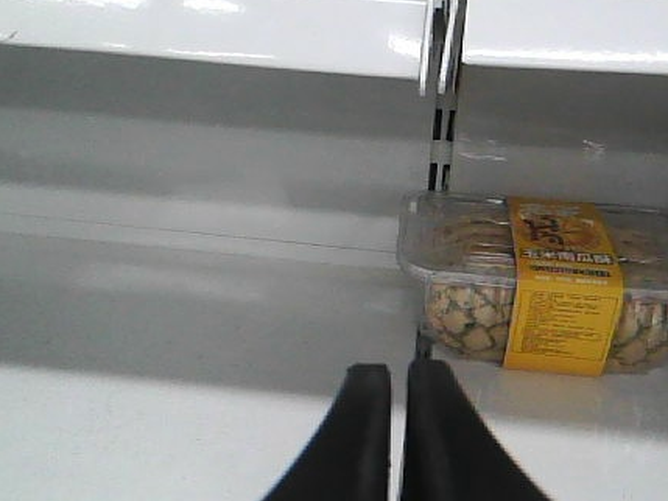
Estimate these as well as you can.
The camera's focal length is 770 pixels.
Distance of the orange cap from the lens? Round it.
not in the image
Taking the surface at (198, 500) as the closer one, how much farther is the surface at (629, 140)? Round it.
16 centimetres
Is the gap between the camera and the surface at (650, 343) smaller than 30 centimetres? Yes or no?
no
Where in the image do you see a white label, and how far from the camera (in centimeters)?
white label not found
